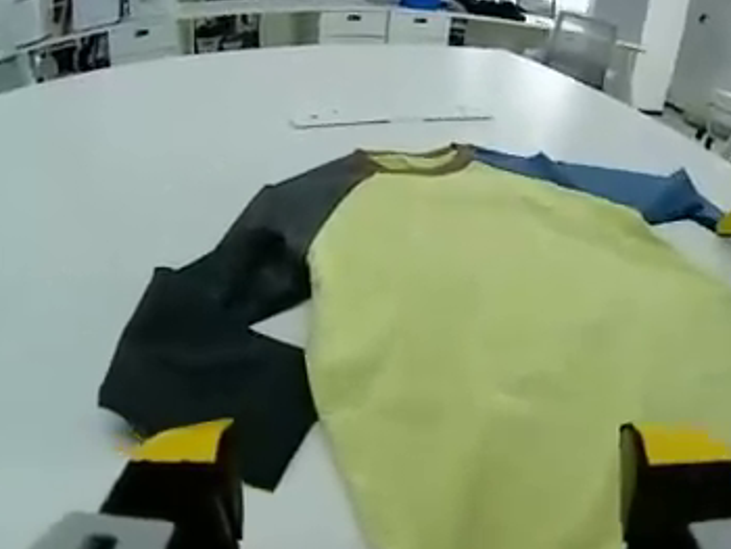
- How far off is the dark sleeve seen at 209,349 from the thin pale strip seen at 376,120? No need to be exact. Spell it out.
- forty-two centimetres
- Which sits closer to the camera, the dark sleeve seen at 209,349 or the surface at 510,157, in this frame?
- the dark sleeve seen at 209,349
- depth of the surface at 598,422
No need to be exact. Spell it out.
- twenty-one centimetres
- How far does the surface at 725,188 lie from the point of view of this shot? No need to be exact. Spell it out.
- forty-nine centimetres
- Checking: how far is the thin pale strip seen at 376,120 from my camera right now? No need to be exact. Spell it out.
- fifty-six centimetres
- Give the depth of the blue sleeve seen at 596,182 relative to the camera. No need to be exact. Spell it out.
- forty-four centimetres
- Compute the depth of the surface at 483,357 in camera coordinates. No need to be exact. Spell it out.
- twenty-five centimetres
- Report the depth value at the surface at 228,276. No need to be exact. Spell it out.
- twenty-nine centimetres
